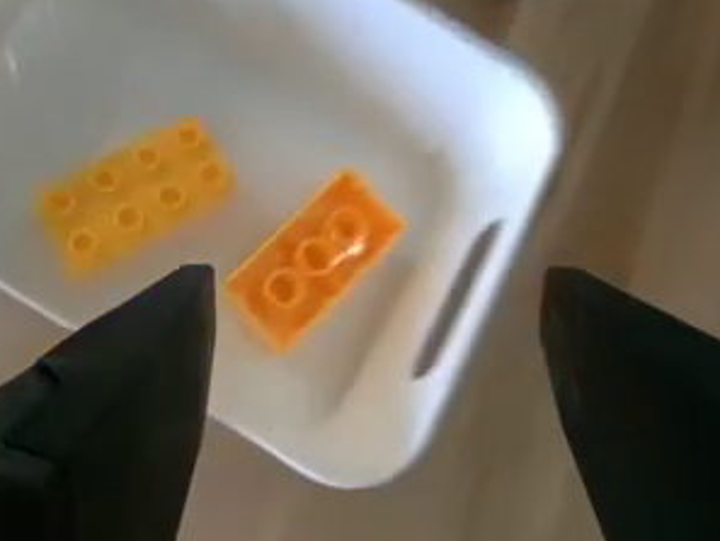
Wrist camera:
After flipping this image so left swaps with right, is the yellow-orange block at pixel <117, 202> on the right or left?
right
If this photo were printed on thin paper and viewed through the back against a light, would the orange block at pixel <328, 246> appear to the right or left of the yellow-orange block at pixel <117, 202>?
left
